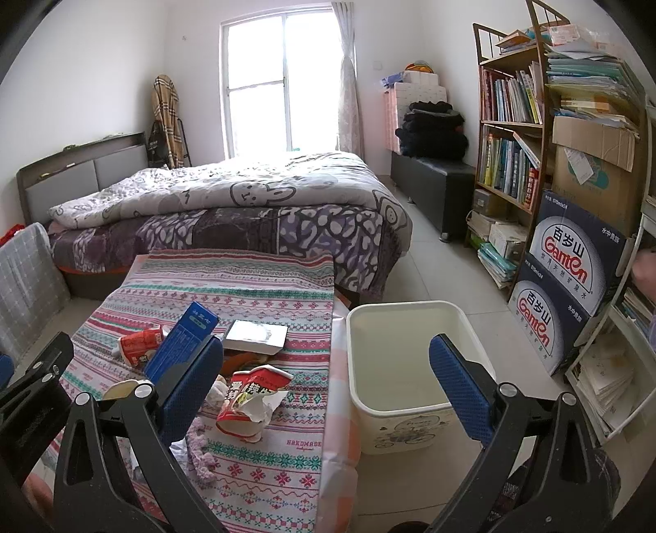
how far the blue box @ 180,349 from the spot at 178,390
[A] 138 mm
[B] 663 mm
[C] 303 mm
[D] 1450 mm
C
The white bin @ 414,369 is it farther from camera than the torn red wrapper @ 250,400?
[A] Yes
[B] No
A
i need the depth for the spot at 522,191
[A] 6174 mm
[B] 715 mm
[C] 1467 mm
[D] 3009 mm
B
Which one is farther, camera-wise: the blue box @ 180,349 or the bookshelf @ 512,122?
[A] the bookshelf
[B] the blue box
A
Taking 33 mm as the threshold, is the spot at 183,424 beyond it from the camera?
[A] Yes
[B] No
A
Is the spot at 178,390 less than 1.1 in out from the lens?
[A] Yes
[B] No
B
